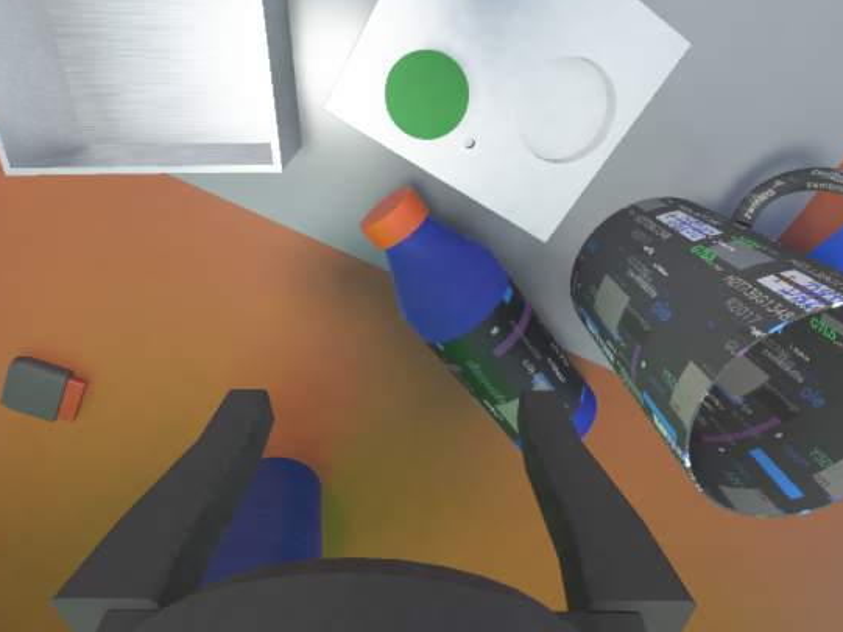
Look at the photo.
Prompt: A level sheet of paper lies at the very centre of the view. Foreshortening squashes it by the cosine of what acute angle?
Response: 29°

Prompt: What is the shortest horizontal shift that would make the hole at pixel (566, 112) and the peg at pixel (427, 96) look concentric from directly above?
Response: 6 cm

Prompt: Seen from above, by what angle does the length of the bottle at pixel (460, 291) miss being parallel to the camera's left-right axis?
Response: 54°

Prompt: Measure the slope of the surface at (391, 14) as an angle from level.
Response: 0°

